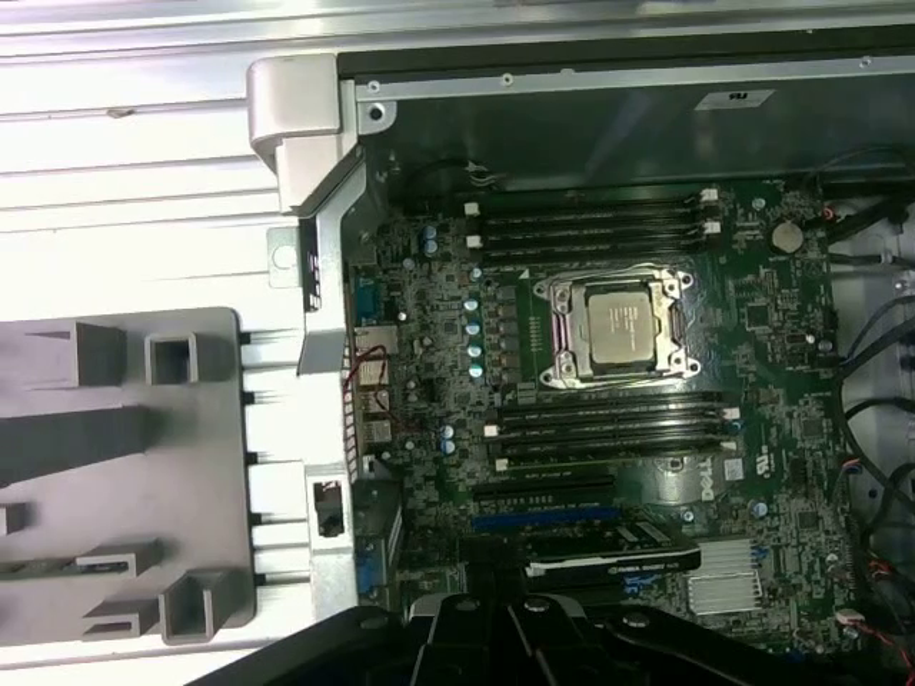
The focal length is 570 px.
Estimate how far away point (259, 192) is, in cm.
37.8
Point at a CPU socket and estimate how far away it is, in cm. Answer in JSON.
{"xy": [618, 317], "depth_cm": 35.2}
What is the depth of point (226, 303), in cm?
37.5
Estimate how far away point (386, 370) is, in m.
0.330
